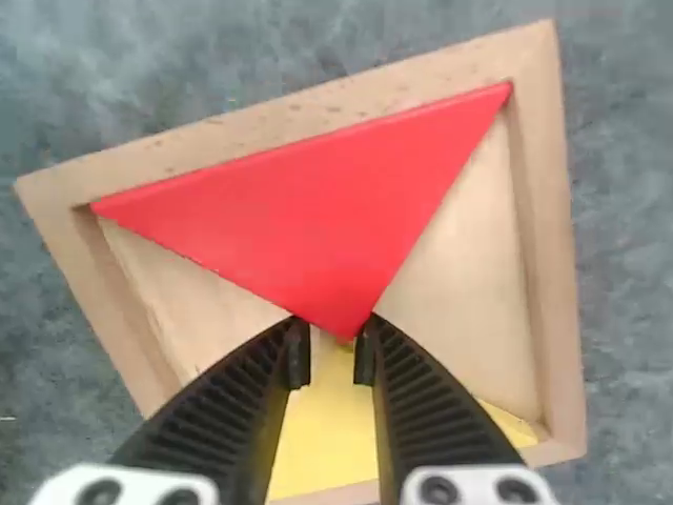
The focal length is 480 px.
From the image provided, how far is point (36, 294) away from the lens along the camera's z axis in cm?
14.1

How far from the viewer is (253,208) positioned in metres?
0.130

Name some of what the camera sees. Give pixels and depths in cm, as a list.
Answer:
- large red triangle [315,231]: 13.3 cm
- square wooden tray [294,105]: 12.4 cm

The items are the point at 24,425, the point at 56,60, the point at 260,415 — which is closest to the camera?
the point at 260,415

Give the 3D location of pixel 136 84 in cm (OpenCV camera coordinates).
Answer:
(-5.0, -4.2, 12.3)

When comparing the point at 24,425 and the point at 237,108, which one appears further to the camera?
the point at 24,425

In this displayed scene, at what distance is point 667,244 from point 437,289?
0.221 ft

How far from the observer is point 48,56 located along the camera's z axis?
4.73 inches

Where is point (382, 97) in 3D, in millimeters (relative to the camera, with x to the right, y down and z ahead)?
(13, -39, 124)

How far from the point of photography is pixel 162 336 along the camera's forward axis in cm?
15.1

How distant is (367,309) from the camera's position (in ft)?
0.460

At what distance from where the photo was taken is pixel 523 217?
13.9 cm

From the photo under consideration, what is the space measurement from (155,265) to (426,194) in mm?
82

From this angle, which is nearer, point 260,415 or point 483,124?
point 260,415

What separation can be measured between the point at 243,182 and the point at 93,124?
41 millimetres

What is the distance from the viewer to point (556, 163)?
0.430 feet

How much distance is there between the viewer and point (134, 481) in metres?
0.073

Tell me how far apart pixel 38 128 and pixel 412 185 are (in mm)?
100
